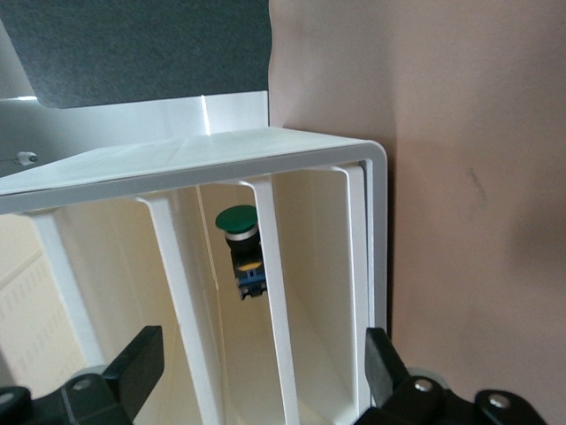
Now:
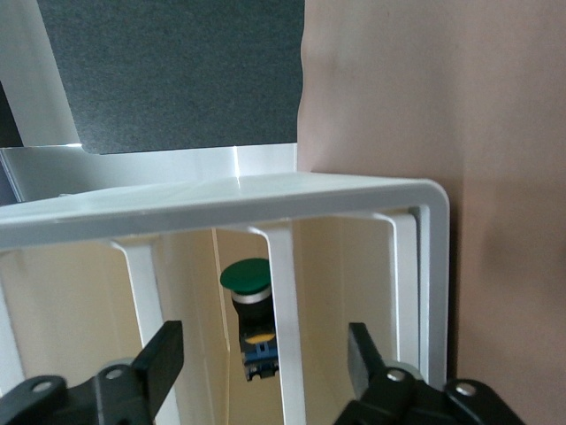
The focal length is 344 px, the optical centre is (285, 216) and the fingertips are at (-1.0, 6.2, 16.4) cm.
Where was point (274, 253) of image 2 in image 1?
[260, 201]
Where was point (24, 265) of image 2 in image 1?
[68, 217]
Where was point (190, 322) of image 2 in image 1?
[193, 258]
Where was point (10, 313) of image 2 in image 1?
[67, 253]
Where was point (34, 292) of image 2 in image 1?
[75, 238]
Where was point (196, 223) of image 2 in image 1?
[201, 180]
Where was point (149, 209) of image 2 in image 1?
[165, 171]
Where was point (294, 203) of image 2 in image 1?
[273, 161]
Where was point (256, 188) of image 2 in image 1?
[240, 148]
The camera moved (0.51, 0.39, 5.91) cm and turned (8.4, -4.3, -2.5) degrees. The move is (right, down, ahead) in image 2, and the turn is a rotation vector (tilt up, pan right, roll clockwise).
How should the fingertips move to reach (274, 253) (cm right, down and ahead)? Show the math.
Same point in image 1: (260, 201)
Lens distortion: small, but the shift is too small to rely on once the turn is undone
Depth by eye: about 16.8 cm
Right of the camera = (x - centre x) * depth / focal length = (274 - 285) * 16.8 / 344 = -0.5 cm
Down from the camera = (y - centre y) * depth / focal length = (253 - 216) * 16.8 / 344 = 1.8 cm
Offset = (right, down, depth) - fingertips = (-0.5, 1.8, 16.8) - (-1.0, 6.2, 16.4) = (0.5, -4.4, 0.4) cm
Between the fingers? no
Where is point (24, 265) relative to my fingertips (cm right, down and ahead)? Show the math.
Same point in image 1: (68, 217)
Lens distortion: small
Without the rotation = (68, 217) rotated by (-8.4, 4.3, 2.5) degrees = (100, 258)
Disparity in x = 100 - 24 = 76 px
Pixels from centre = 100 - 285 = -185 px
Depth = (focal length * move right - pixels from centre * move ahead) / disparity = (344 * 0.51 - (-185) * 5.91) / 76 = (175.44 - (-1093.35)) / 76 = 1268.79 / 76 = 16.7 cm
Right of the camera: about -12.9 cm
Down from the camera: about 2.4 cm
Offset = (right, down, depth) - fingertips = (-12.9, 2.4, 16.7) - (-1.0, 6.2, 16.4) = (-11.9, -3.8, 0.3) cm
Between the fingers? no
